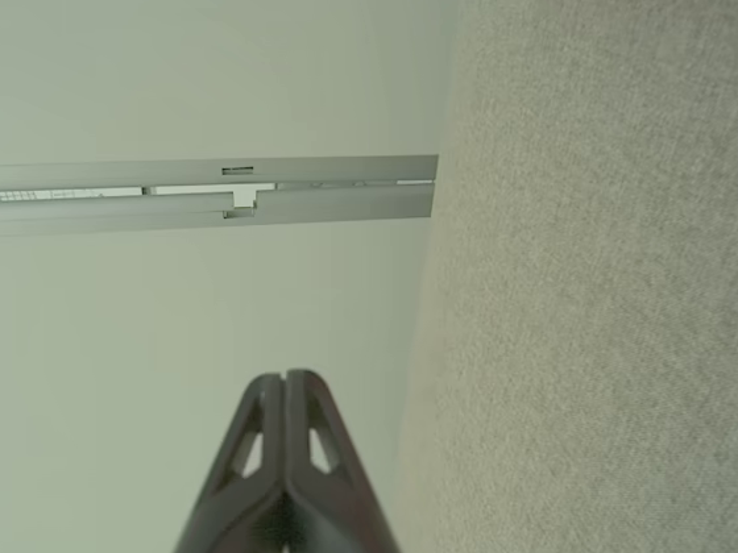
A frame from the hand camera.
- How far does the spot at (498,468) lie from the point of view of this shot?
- Roughly 30.5 centimeters.
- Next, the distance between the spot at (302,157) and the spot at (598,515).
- I'd say 49.3 centimeters.
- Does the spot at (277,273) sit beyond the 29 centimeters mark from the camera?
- yes
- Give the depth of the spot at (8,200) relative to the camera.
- The spot at (8,200) sits about 60.9 centimeters away.
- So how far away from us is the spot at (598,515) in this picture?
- It's about 22.8 centimeters away.
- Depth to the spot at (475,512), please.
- Its depth is about 33.3 centimeters.
